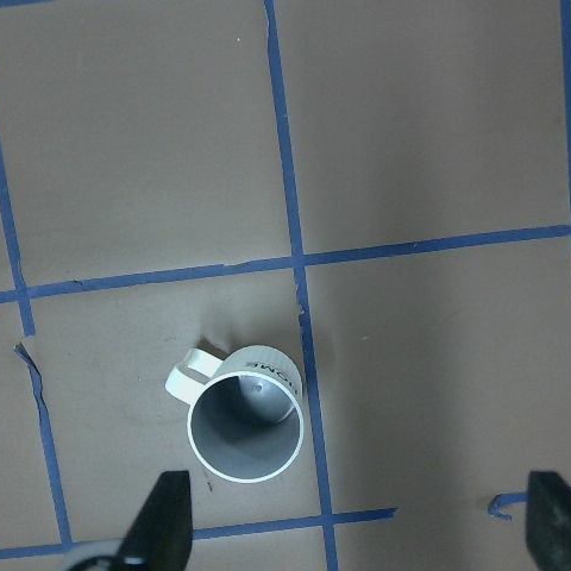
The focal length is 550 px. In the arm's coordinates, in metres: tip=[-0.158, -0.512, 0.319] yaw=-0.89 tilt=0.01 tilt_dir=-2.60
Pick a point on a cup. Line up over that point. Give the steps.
Cup: at (244, 397)
Going straight down, the gripper lands at: (327, 310)
Offset right in the picture ≈ -0.074 m
Offset up in the picture ≈ -0.077 m
Picture right, in the arm's axes = (cos(yaw), sin(yaw)) = (cos(-0.89), sin(-0.89)) = (0.629, -0.777)
Picture up, in the arm's axes = (-sin(yaw), cos(yaw)) = (0.777, 0.629)
Move = offset right * picture right + offset up * picture up = -0.074 * (0.629, -0.777) + (-0.077) * (0.777, 0.629) = (-0.106, 0.009) m
Goal = tip + move = (-0.158, -0.512) + (-0.106, 0.009) = (-0.264, -0.503) m
Length of the move = sqrt((-0.106)^2 + 0.009^2) = 0.106 m
Lined up already (within 0.02 m)? 0.106 >= 0.02, so no
